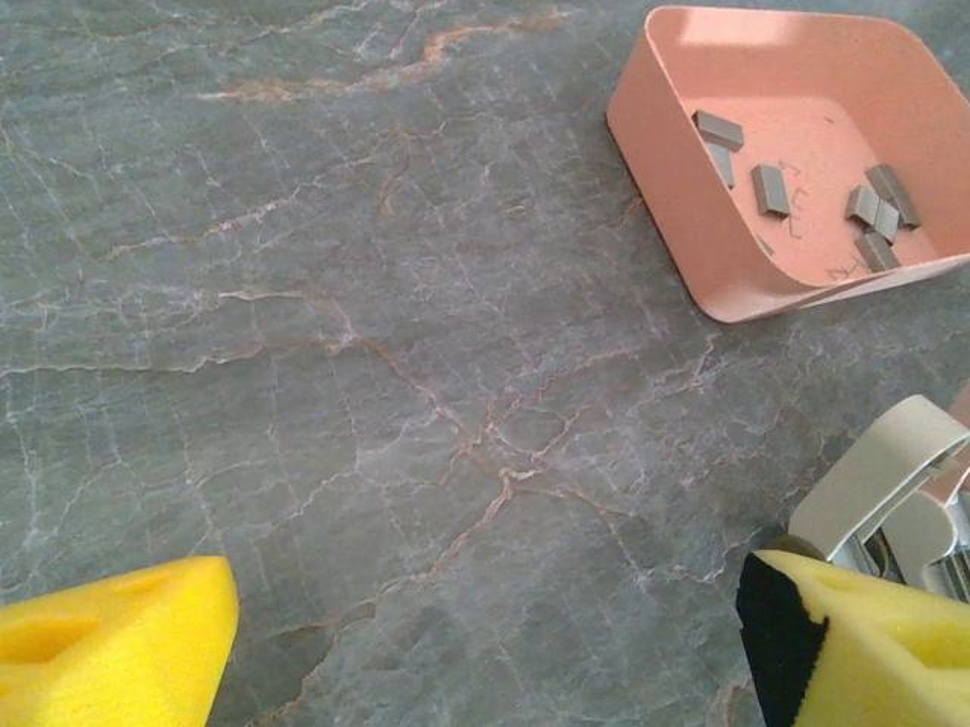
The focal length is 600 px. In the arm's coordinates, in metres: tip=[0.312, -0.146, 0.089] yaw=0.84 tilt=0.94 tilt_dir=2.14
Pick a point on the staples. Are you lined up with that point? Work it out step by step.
Staples: pixel (770, 188)
Going straight down, the gripper lands at: (387, 610)
Offset right in the picture ≈ 0.164 m
Offset up in the picture ≈ 0.182 m
Picture right, in the arm's axes = (cos(yaw), sin(yaw)) = (cos(0.84), sin(0.84)) = (0.667, 0.745)
Picture up, in the arm's axes = (-sin(yaw), cos(yaw)) = (-0.745, 0.667)
Move = offset right × picture right + offset up × picture up = 0.164 × (0.667, 0.745) + 0.182 × (-0.745, 0.667) = (-0.026, 0.244) m
New position = tip + move = (0.312, -0.146) + (-0.026, 0.244) = (0.286, 0.098) m
Length of the move = √((-0.026)² + 0.244²) = 0.245 m
Lined up (within 0.02 m)? 0.245 ≥ 0.02, so no
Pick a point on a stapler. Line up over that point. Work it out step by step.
Stapler: pixel (887, 477)
Going straight down, the gripper lands at: (387, 610)
Offset right in the picture ≈ 0.126 m
Offset up in the picture ≈ 0.032 m
Picture right, in the arm's axes = (cos(yaw), sin(yaw)) = (cos(0.84), sin(0.84)) = (0.667, 0.745)
Picture up, in the arm's axes = (-sin(yaw), cos(yaw)) = (-0.745, 0.667)
Move = offset right × picture right + offset up × picture up = 0.126 × (0.667, 0.745) + 0.032 × (-0.745, 0.667) = (0.060, 0.115) m
New position = tip + move = (0.312, -0.146) + (0.060, 0.115) = (0.372, -0.031) m
Length of the move = √(0.060² + 0.115²) = 0.130 m
Already lined up (within 0.02 m)? 0.130 ≥ 0.02, so no
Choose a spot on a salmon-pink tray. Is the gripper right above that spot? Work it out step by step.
Salmon-pink tray: pixel (667, 182)
Going straight down, the gripper lands at: (387, 610)
Offset right in the picture ≈ 0.096 m
Offset up in the picture ≈ 0.156 m
Picture right, in the arm's axes = (cos(yaw), sin(yaw)) = (cos(0.84), sin(0.84)) = (0.667, 0.745)
Picture up, in the arm's axes = (-sin(yaw), cos(yaw)) = (-0.745, 0.667)
Move = offset right × picture right + offset up × picture up = 0.096 × (0.667, 0.745) + 0.156 × (-0.745, 0.667) = (-0.052, 0.176) m
New position = tip + move = (0.312, -0.146) + (-0.052, 0.176) = (0.260, 0.030) m
Length of the move = √((-0.052)² + 0.176²) = 0.184 m
Lined up (within 0.02 m)? 0.184 ≥ 0.02, so no
